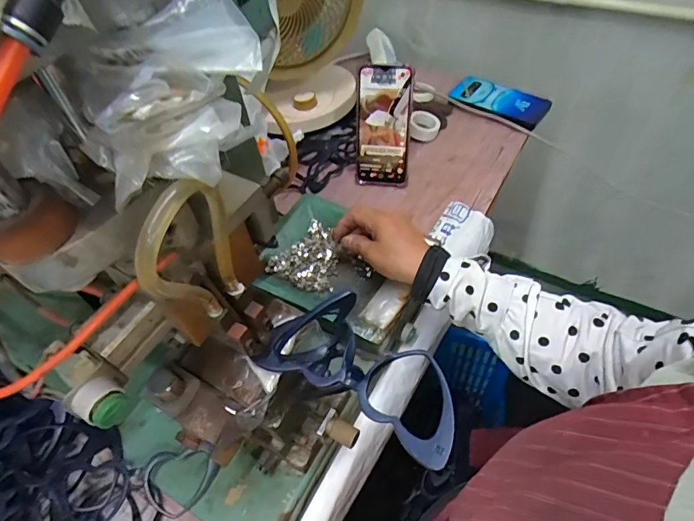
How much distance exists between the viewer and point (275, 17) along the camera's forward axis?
350mm

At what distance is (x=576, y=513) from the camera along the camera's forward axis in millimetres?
238

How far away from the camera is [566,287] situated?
1.41m

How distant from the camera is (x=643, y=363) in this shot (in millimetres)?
341

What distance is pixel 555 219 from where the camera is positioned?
3.939 feet

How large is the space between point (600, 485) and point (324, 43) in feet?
2.32

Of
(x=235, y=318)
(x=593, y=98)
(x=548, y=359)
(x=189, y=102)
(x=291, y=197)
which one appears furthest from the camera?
(x=593, y=98)

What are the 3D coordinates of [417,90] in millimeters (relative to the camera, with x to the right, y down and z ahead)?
(132, -316, 828)

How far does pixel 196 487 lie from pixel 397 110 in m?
0.51

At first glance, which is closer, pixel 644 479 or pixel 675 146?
pixel 644 479

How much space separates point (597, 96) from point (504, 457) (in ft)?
2.66

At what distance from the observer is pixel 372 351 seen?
46.2cm

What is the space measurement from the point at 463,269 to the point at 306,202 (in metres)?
0.24

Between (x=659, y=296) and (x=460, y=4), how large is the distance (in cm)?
97.1

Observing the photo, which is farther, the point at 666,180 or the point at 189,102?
the point at 666,180

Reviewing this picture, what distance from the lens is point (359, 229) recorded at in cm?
49.3

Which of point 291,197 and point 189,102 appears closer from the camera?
point 189,102

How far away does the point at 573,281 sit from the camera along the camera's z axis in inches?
54.06

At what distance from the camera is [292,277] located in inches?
20.50

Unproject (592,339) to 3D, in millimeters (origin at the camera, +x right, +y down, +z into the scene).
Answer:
(215, 69, 390)

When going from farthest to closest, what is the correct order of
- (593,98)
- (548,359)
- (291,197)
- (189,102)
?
(593,98) > (291,197) > (548,359) > (189,102)

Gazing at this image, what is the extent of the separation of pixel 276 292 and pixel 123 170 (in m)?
0.33

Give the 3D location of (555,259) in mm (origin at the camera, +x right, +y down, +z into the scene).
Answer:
(623, -3, 1329)
